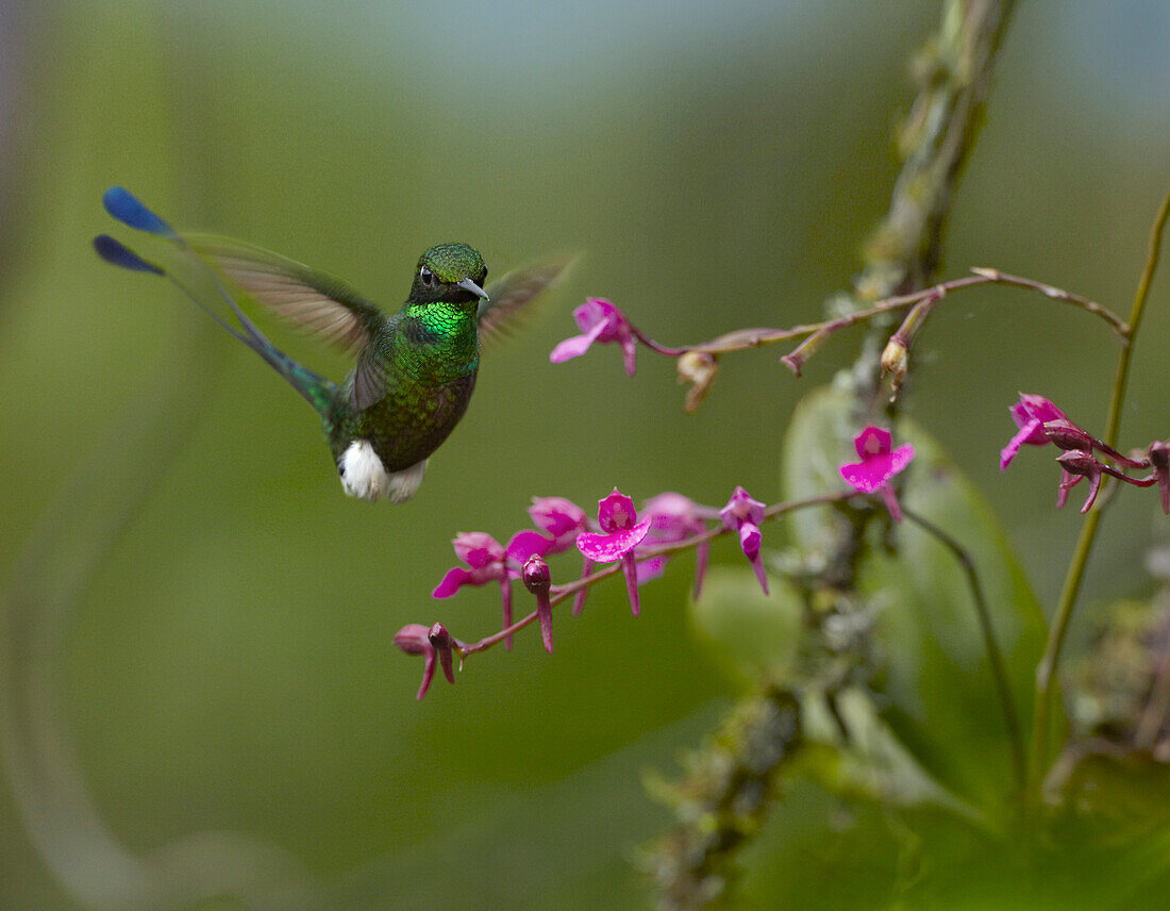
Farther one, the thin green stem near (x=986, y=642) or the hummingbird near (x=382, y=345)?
thin green stem
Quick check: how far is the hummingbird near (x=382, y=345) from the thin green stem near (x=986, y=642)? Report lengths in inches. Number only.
6.3
